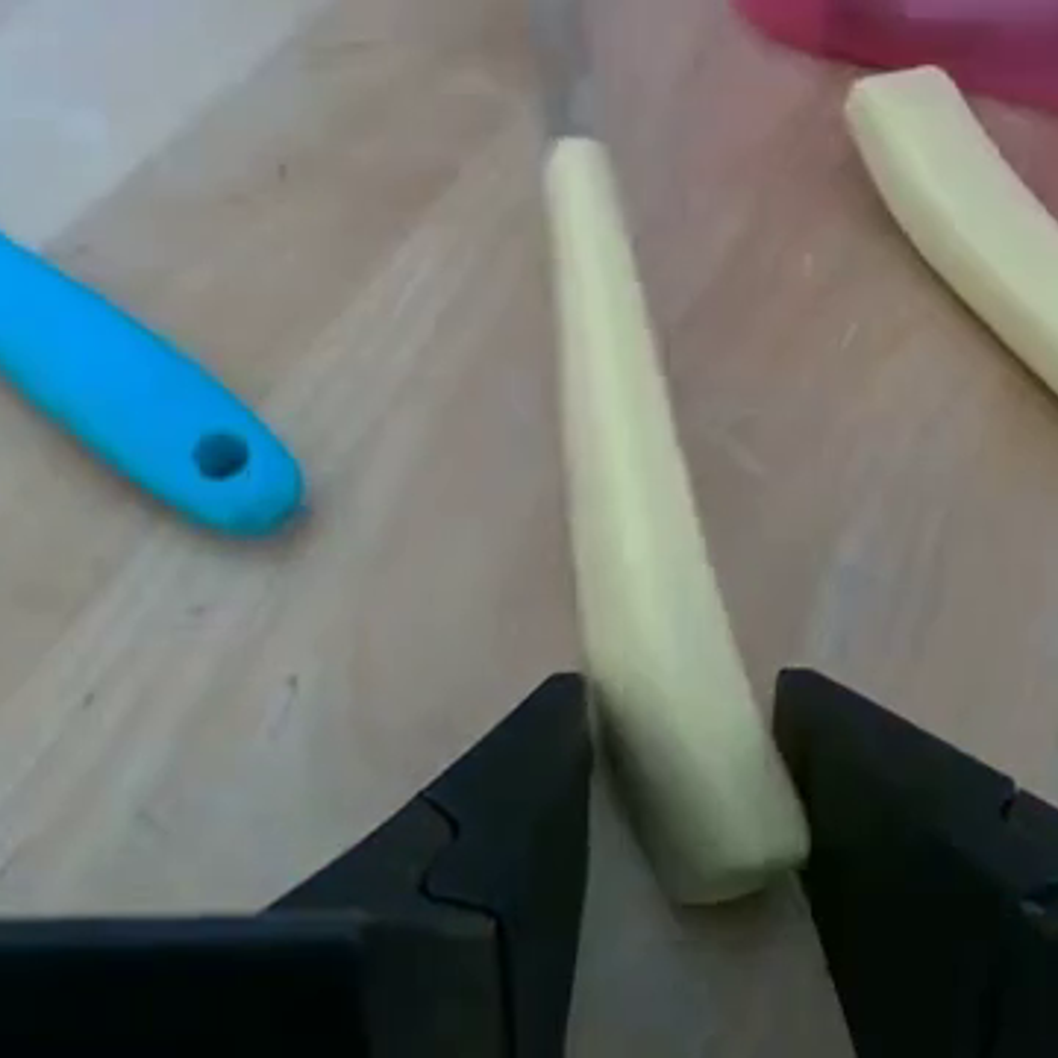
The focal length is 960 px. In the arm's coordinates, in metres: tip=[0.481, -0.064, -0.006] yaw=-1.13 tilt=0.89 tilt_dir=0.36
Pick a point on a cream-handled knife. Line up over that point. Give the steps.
Cream-handled knife: pixel (636, 504)
Where the gripper would land: (671, 704)
Gap right in the image ≈ -0.005 m
Gap up in the image ≈ 0.020 m
Image right, in the arm's axes = (cos(yaw), sin(yaw)) = (cos(-1.13), sin(-1.13)) = (0.427, -0.904)
Image up, in the arm's axes = (-sin(yaw), cos(yaw)) = (0.904, 0.427)
Move = gap right × image right + gap up × image up = -0.005 × (0.427, -0.904) + 0.020 × (0.904, 0.427) = (0.016, 0.013) m
Target = tip + move = (0.481, -0.064) + (0.016, 0.013) = (0.497, -0.051) m
Distance to move = √(0.016² + 0.013²) = 0.021 m
Already lined up (within 0.02 m)? 0.021 ≥ 0.02, so no
